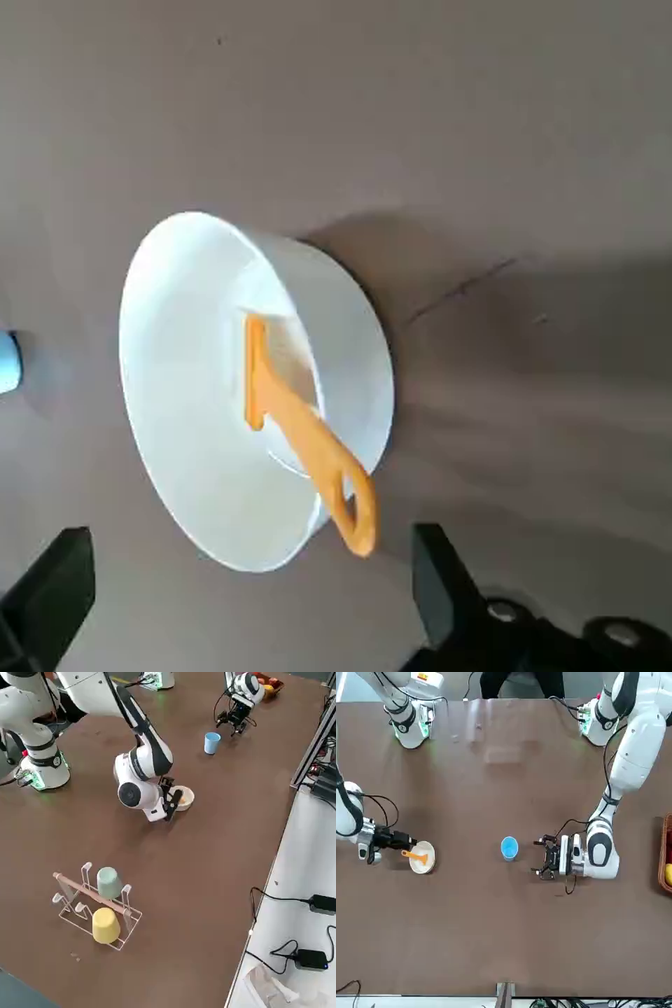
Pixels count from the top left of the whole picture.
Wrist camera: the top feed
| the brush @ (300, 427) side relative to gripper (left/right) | right |
